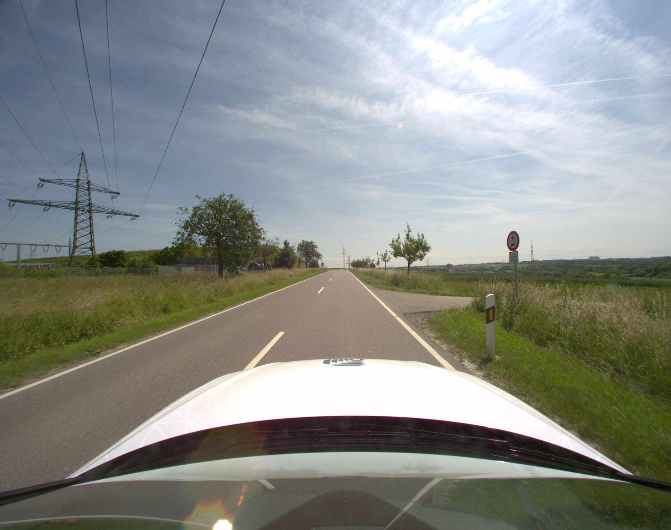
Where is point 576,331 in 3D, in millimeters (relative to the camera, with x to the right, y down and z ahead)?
(4388, 1245, 4663)

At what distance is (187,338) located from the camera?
221 inches

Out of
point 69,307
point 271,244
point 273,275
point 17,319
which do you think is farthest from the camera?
point 271,244

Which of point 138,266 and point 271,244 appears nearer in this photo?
point 271,244

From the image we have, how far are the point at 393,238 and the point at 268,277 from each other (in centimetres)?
1213

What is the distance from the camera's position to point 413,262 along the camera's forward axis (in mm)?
21229

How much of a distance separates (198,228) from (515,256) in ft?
58.7

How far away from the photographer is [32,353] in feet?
17.2

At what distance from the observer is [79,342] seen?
5.95m

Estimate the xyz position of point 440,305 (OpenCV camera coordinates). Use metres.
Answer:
(3.98, 1.66, 10.01)

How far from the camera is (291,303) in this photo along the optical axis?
10.8 m

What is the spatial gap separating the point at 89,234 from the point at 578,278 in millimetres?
86070

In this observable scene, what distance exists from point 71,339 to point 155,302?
325 cm

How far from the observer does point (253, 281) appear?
59.9 feet

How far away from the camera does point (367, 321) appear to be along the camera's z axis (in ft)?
22.5

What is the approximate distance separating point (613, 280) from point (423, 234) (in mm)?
35397

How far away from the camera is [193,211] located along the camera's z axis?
1824 cm

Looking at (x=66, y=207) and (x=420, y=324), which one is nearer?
(x=420, y=324)

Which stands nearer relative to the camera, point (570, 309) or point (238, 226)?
point (570, 309)

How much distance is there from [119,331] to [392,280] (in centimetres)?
1804

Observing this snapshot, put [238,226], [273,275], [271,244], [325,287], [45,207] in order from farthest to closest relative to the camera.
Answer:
[45,207]
[271,244]
[273,275]
[325,287]
[238,226]

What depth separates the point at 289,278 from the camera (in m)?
29.5

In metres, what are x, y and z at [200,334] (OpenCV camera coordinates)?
(-3.32, 1.67, 5.96)
